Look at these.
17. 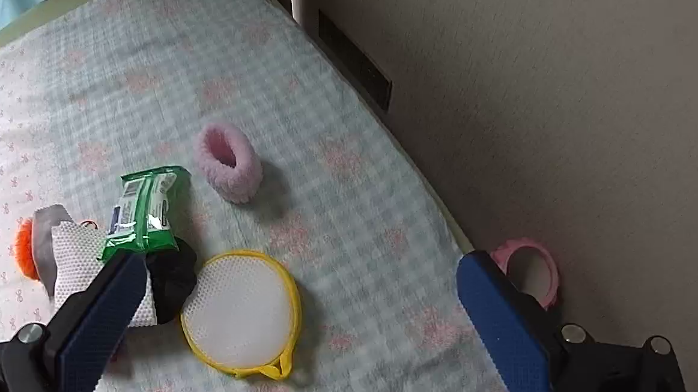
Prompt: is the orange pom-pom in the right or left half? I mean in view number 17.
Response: left

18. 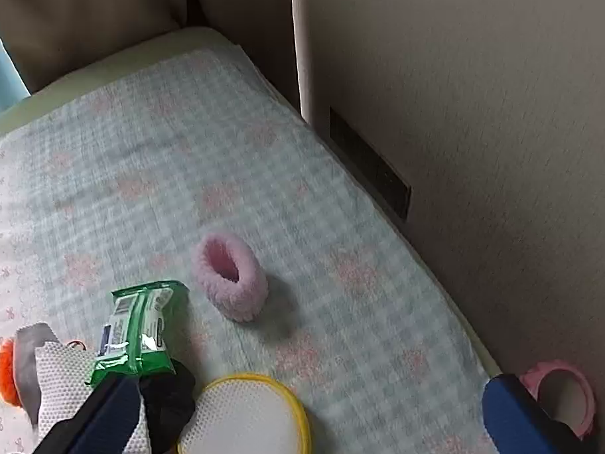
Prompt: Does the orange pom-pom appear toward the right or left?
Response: left

